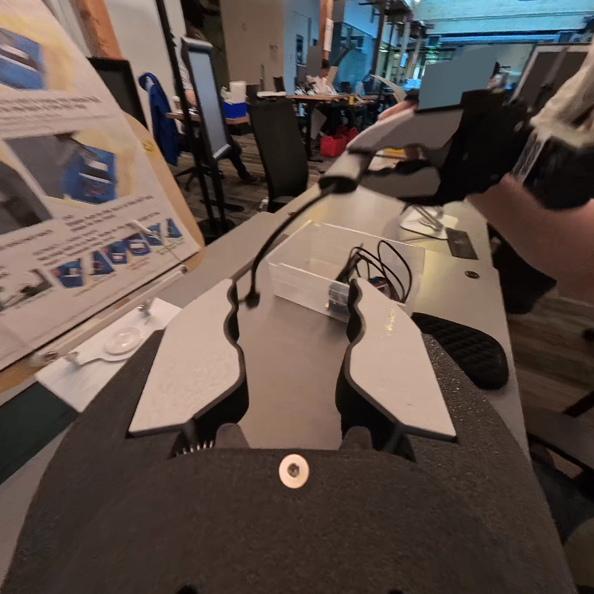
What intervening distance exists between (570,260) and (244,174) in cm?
351.7

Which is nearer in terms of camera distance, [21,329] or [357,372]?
[357,372]

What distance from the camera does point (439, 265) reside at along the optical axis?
0.681 metres

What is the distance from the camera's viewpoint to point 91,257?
310 mm

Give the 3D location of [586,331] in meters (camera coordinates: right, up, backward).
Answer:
(1.627, -0.194, -1.400)

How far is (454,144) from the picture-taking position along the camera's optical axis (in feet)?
0.734

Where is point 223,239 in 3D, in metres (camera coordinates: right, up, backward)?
(-0.222, 0.173, -0.755)

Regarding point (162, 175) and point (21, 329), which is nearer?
point (21, 329)

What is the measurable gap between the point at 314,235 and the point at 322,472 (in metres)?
0.640

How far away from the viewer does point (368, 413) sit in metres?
0.067

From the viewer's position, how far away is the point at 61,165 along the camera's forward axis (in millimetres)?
286

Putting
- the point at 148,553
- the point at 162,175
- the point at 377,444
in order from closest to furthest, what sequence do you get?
the point at 148,553 < the point at 377,444 < the point at 162,175

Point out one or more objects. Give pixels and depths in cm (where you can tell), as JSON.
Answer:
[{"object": "bench", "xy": [289, 353], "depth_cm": 45.0}, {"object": "clear box", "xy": [308, 250]}]

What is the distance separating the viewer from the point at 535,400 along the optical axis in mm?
1129

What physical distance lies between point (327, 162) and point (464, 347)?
4.492 meters

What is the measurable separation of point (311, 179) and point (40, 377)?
11.735ft

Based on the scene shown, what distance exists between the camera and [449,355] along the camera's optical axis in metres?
0.433

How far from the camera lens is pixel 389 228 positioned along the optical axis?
0.909 metres
